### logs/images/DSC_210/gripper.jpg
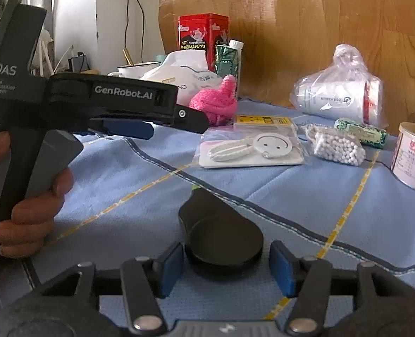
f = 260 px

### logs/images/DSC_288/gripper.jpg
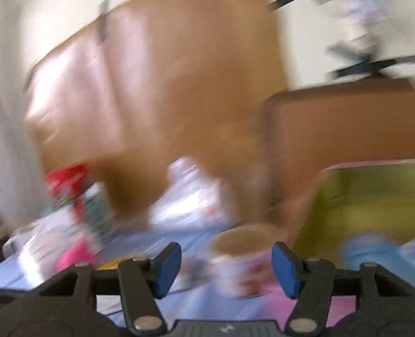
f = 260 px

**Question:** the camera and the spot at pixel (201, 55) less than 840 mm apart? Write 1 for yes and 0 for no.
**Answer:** 1

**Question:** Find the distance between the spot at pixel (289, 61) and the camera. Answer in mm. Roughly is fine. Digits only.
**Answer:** 443

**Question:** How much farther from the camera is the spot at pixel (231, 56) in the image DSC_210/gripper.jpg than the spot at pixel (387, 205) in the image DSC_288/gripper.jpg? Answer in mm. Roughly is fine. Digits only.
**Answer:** 133

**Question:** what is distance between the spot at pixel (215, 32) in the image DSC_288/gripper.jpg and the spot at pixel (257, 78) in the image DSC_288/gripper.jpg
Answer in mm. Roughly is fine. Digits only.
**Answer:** 126

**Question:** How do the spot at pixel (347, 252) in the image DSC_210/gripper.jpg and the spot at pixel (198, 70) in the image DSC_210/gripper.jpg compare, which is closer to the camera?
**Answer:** spot at pixel (347, 252) in the image DSC_210/gripper.jpg

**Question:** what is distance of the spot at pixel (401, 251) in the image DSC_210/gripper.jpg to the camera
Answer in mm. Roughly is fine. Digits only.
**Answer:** 138

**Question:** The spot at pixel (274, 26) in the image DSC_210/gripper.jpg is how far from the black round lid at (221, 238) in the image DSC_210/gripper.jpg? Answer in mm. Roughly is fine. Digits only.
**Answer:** 522

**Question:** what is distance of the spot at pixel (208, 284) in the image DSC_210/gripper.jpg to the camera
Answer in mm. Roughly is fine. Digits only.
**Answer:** 135

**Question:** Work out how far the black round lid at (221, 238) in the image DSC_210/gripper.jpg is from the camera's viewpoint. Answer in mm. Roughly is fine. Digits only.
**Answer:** 135

